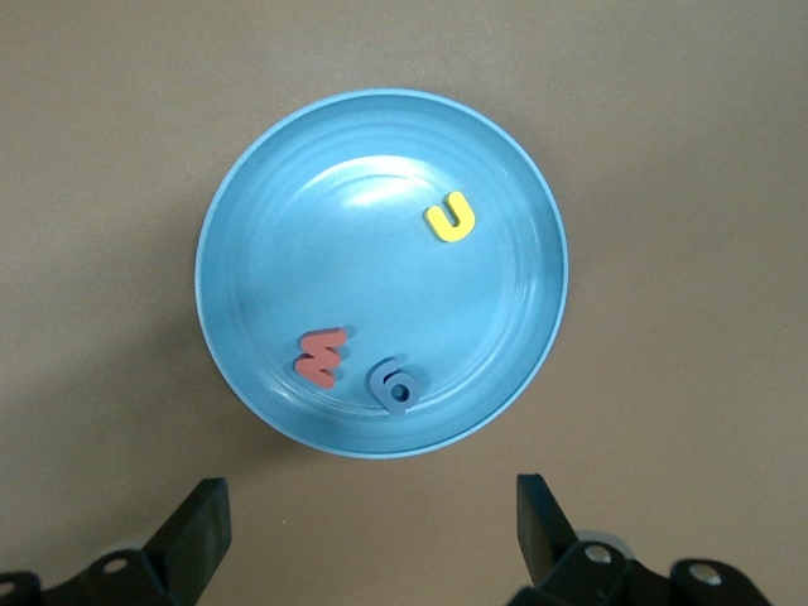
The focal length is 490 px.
Would a robot be mistaken if it reported that the yellow letter at column 451, row 220 appears right of the red letter at column 322, row 356 in the camera image?
Answer:
No.
For someone opposite the camera, to bring the yellow letter at column 451, row 220 closer to the red letter at column 322, row 356, should I say move it to your right or left?
Answer:
Right.
